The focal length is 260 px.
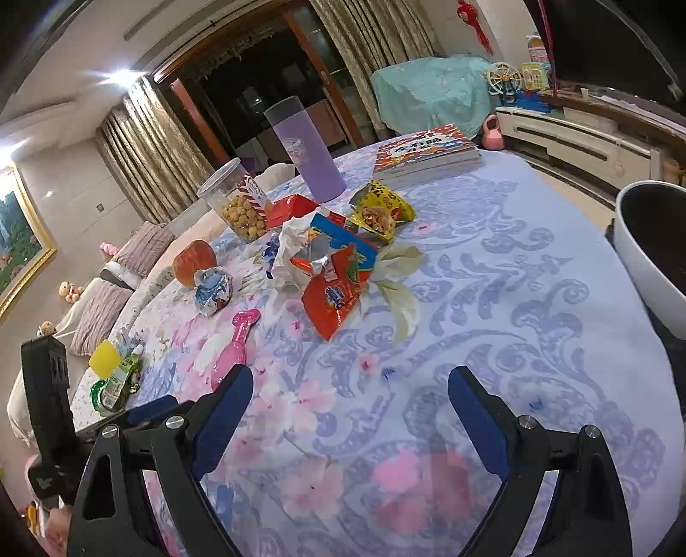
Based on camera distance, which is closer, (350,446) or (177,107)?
(350,446)

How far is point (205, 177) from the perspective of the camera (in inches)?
85.32

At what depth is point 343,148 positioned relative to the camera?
10.148 feet

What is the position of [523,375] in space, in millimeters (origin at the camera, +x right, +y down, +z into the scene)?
(94, 44, 115)

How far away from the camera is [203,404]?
3.03 inches

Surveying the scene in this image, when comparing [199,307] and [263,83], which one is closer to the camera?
[199,307]

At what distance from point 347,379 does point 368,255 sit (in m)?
0.107

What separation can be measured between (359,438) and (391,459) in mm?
23

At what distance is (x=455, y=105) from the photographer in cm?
127.2

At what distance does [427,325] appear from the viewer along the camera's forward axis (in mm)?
170

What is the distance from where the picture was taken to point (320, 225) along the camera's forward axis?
20.4 cm

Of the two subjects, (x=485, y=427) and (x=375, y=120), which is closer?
(x=485, y=427)

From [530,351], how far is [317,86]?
3.725 metres

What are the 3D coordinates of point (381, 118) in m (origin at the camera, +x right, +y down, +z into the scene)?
(0.298, -1.622, 2.020)

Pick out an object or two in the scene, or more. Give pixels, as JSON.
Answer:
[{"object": "white bin", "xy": [651, 252]}]

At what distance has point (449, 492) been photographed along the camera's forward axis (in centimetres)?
9.2

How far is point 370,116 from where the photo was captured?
2.086 meters

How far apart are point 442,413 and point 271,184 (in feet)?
6.106
